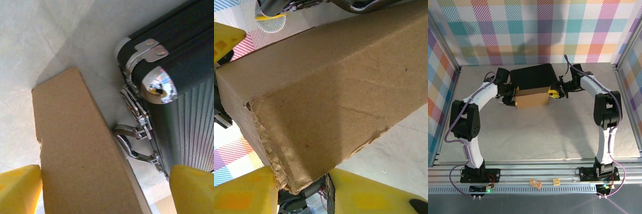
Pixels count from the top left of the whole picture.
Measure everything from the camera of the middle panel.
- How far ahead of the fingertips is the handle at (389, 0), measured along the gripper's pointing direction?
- Close to 11.1 centimetres.
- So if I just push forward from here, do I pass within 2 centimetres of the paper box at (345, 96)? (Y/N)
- N
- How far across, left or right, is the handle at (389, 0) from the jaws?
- That's 6.7 centimetres to the right.
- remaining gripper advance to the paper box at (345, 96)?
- About 0.8 centimetres, forward only.
